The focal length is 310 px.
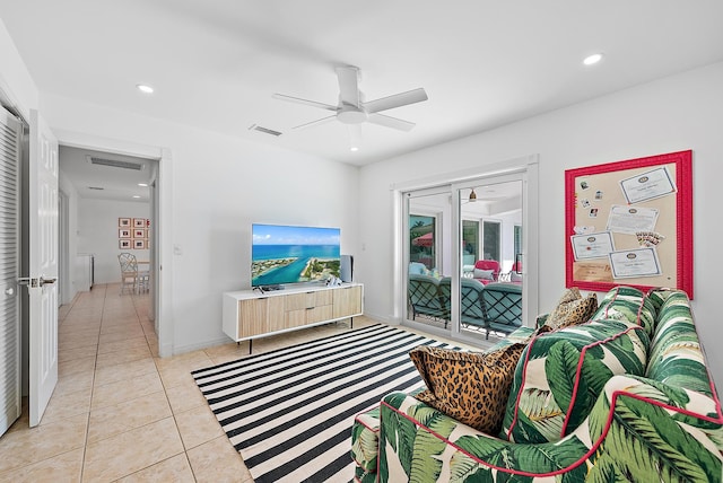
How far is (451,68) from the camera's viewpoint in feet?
7.50

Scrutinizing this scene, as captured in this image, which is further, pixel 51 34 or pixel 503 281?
pixel 503 281

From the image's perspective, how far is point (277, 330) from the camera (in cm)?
355

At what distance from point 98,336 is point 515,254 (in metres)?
5.10

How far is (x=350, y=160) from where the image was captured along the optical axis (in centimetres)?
482

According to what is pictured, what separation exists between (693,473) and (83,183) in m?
8.62

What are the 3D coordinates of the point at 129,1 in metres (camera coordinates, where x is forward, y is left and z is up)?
(1.67, 1.24, 1.28)

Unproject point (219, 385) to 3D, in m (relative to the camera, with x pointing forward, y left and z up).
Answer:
(2.64, 1.19, -1.21)

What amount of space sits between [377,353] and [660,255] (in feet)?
8.48

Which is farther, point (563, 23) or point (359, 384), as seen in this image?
point (359, 384)

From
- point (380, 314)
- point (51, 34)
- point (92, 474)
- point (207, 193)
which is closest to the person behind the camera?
point (92, 474)

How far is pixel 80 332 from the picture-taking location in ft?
13.2

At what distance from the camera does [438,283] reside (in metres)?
4.22

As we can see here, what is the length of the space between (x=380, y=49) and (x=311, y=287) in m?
2.90

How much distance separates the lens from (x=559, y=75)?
92.7 inches

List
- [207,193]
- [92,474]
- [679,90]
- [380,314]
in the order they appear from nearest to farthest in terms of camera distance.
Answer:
1. [92,474]
2. [679,90]
3. [207,193]
4. [380,314]

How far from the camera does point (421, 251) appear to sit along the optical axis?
4527mm

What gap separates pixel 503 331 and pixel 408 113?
261cm

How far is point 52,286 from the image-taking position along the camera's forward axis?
247cm

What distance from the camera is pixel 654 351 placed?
3.25 feet

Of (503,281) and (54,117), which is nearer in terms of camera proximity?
(54,117)

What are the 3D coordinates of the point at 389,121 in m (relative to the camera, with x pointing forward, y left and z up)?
(2.56, -0.23, 0.98)

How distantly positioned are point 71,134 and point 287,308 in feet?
8.47
